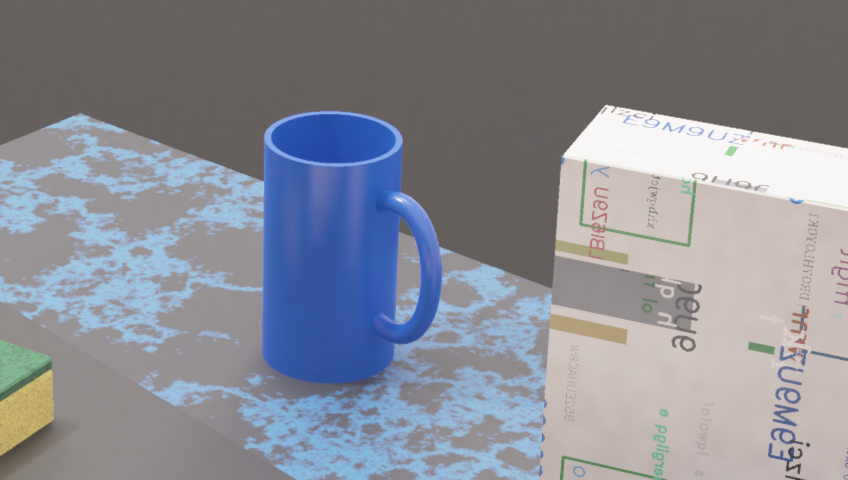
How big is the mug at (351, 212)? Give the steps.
Physical size ≈ 13.0 cm
Opposite edges: (351, 113), (351, 381)
Size in pixels = 381 - 113 = 268 px
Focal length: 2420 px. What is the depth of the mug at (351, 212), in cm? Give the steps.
Distance from the camera = focal length · physical size / size in pixels = 2420 · 13.0 / 268 = 117.4 cm
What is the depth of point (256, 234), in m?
1.315
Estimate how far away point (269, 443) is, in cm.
111.6
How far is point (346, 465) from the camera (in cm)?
110.1
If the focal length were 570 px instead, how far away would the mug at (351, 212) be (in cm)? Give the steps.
Distance from the camera = focal length · physical size / size in pixels = 570 · 13.0 / 268 = 27.6 cm
